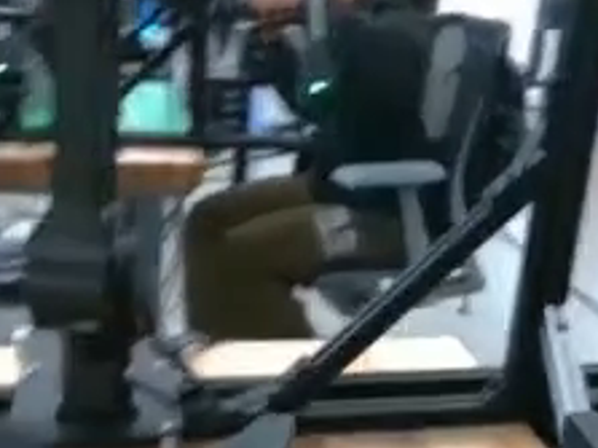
Q1. Locate the seated person and estimate the distance from the camera (millimetres).
A1. (x=355, y=60), 1887 mm

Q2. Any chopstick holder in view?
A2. No.

